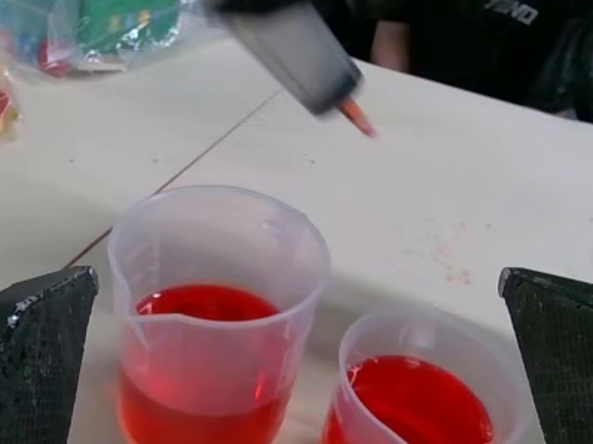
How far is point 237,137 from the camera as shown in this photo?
539mm

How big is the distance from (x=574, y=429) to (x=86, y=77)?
58.8 cm

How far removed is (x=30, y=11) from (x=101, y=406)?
43.8 cm

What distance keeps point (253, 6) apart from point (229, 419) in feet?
0.558

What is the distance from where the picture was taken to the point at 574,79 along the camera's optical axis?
0.972m

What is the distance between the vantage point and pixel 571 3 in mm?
921

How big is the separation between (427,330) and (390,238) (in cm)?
18.6

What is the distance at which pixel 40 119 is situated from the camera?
19.87 inches

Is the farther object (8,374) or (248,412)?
(248,412)

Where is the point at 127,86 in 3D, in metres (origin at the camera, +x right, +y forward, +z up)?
(-0.171, 0.585, 0.137)

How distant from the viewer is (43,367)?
0.074 m

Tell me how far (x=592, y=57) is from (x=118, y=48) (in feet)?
2.433

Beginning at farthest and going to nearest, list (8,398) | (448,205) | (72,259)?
(448,205) → (72,259) → (8,398)

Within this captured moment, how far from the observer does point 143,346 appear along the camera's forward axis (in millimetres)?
232

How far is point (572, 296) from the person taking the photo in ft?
0.275

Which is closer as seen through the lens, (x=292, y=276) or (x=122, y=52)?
(x=292, y=276)

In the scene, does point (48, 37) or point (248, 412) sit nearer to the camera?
point (248, 412)

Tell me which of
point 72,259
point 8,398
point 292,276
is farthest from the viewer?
point 72,259

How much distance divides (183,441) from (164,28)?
1.760 ft

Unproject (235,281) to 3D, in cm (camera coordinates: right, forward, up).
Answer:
(-3.1, 29.9, -3.1)

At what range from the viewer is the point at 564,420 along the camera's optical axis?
0.280 ft

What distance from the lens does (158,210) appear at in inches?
10.64

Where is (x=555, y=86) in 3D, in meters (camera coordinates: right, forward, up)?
(0.408, 0.972, 0.214)
